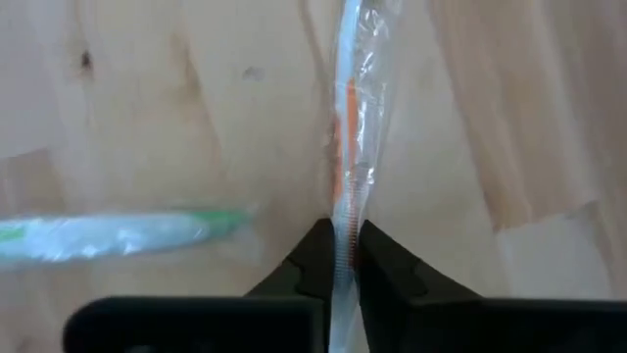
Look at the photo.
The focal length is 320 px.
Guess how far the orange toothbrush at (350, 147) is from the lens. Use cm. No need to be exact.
10
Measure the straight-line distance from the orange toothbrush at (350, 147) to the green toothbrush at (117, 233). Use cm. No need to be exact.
7
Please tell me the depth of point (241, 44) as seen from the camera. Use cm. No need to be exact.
10
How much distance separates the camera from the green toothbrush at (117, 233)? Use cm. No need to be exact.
9
